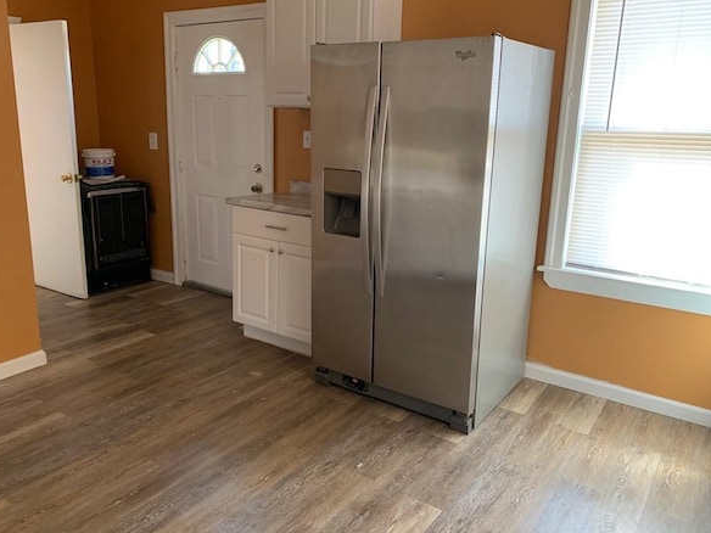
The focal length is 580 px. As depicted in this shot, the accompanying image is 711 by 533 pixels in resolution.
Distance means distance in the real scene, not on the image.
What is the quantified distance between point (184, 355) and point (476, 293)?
1.87m

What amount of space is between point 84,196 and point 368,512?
3472 millimetres

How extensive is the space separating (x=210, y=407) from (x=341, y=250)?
1.02 meters

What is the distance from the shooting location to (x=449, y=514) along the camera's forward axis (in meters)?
2.17

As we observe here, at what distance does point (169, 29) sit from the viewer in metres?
4.49

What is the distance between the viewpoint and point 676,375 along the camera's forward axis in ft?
9.44

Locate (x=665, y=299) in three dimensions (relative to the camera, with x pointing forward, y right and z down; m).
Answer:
(2.82, 1.50, 0.16)

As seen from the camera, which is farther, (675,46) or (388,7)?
(388,7)

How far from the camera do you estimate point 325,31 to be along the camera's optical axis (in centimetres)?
325

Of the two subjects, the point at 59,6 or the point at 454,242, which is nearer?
the point at 454,242

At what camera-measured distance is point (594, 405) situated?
302cm

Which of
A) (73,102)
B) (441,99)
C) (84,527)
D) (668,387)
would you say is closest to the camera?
(84,527)

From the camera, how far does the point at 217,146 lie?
4.48 metres

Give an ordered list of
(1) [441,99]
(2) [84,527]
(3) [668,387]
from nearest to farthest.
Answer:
(2) [84,527]
(1) [441,99]
(3) [668,387]

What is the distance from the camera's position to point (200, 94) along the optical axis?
4479 millimetres

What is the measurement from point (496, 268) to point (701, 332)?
105cm

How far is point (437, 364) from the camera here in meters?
2.72

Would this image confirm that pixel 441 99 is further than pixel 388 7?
No

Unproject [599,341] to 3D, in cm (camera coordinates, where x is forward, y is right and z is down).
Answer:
(306, 128, 39)

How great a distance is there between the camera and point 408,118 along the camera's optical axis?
2567 mm

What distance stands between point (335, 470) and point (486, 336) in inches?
36.3

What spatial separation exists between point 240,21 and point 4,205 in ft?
6.63

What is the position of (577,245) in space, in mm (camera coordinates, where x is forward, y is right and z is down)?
(3058, 1165, -111)
